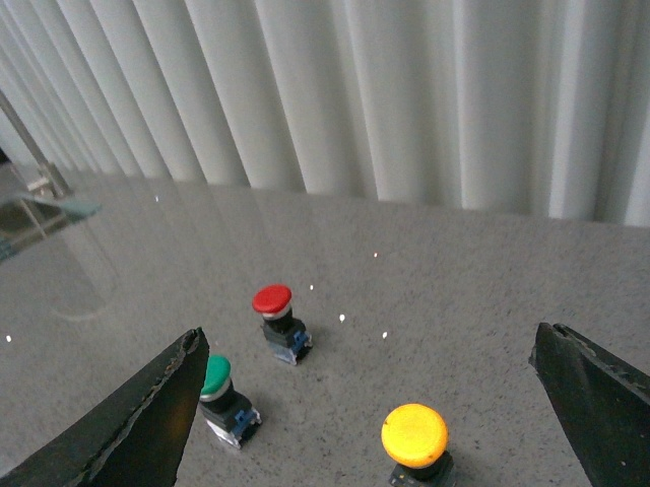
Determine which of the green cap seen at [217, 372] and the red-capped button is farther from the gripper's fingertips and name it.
red-capped button
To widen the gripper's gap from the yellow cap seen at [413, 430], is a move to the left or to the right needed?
left
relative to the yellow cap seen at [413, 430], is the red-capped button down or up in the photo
up
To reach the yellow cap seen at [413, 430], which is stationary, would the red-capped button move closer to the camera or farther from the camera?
closer
